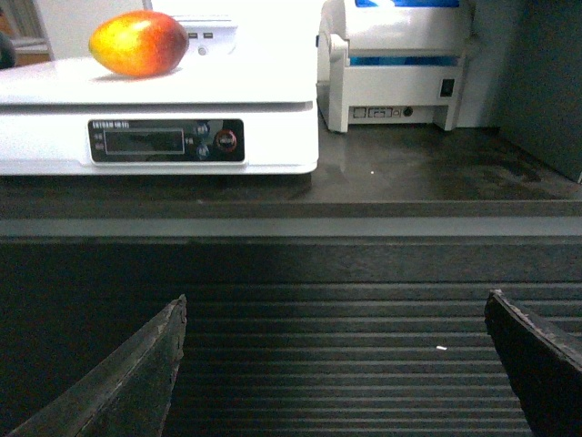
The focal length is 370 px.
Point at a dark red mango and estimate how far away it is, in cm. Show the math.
Position in the image: (137, 42)
Edge pixels: (94, 32), (184, 54)
Apparent size = sqrt((184 - 94)^2 + (54 - 32)^2) = 93 px
Physical size: about 8.5 cm
Distance = focal length * physical size / apparent size = 370 * 8.5 / 93 = 33.8 cm
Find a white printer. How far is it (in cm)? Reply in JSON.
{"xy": [396, 65], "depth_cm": 45.3}
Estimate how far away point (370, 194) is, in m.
0.332
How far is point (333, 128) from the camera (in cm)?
49.7
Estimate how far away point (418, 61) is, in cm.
45.4
